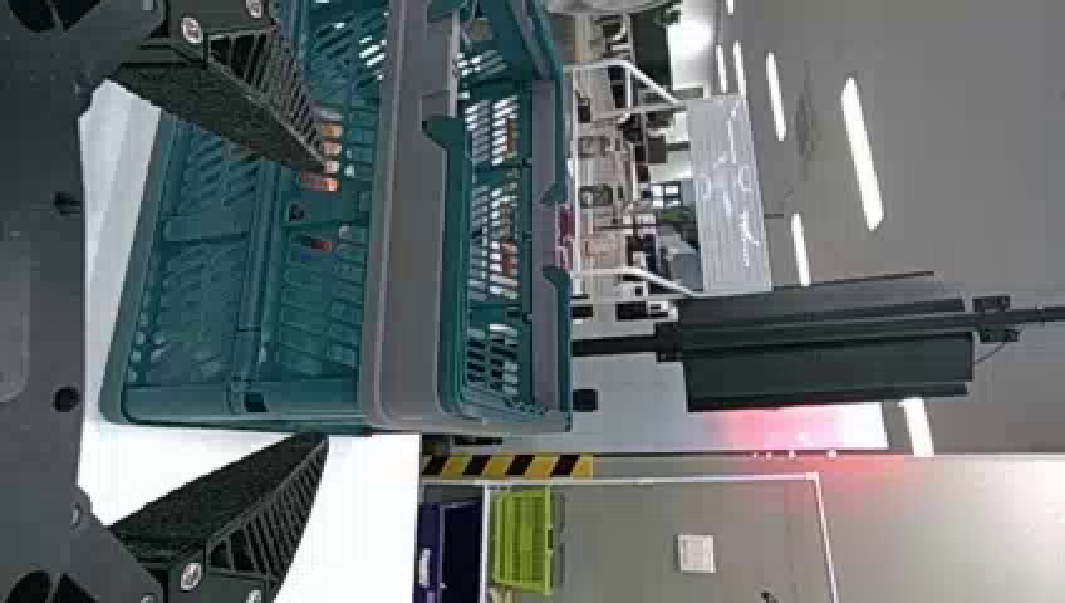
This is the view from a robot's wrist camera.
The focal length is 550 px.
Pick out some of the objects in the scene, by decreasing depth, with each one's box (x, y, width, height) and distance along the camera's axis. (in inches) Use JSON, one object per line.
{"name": "green plastic crate", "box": [492, 487, 63, 108], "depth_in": 73.4}
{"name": "whiteboard", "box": [688, 95, 83, 201], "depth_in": 68.5}
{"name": "teal plastic basket", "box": [100, 0, 470, 435], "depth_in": 13.3}

